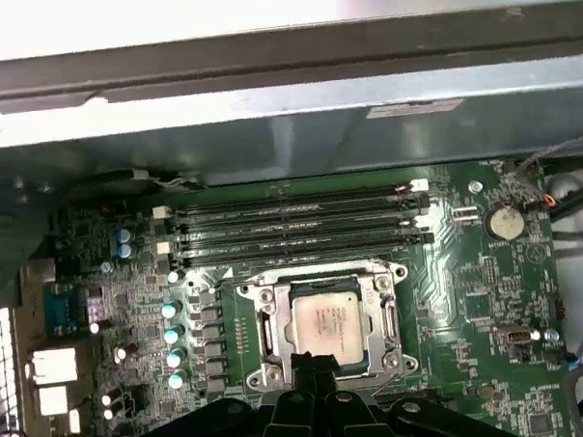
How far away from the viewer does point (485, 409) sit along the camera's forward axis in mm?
227

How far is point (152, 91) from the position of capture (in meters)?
0.084

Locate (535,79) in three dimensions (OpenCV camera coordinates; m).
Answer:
(0.054, -0.031, 0.085)

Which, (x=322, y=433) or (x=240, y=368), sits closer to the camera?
(x=322, y=433)

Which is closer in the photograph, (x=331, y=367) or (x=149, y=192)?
(x=331, y=367)

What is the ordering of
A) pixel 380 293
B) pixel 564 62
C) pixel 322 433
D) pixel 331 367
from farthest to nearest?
pixel 380 293
pixel 331 367
pixel 322 433
pixel 564 62

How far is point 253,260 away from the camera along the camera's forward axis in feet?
0.753

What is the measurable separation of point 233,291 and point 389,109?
14.8 cm

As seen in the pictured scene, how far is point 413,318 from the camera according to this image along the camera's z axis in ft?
0.751

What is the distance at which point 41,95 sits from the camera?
0.272ft

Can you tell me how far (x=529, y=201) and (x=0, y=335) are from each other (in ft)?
0.988

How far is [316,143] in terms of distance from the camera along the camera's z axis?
0.157m

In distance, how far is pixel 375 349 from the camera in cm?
22.1

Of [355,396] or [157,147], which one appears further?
[157,147]

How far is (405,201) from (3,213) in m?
0.199

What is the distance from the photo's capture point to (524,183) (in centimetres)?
22.3

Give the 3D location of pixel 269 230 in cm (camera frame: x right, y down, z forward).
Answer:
(-1.3, 0.7, 23.0)

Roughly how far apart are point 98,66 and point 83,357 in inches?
7.12

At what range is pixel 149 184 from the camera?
0.214 meters

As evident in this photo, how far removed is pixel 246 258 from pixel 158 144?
100mm

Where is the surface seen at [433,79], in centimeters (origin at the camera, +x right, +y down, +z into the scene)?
(3.2, -3.1, 8.5)

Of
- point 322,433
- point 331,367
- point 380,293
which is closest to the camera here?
point 322,433

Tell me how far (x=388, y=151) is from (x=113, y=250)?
0.170 metres
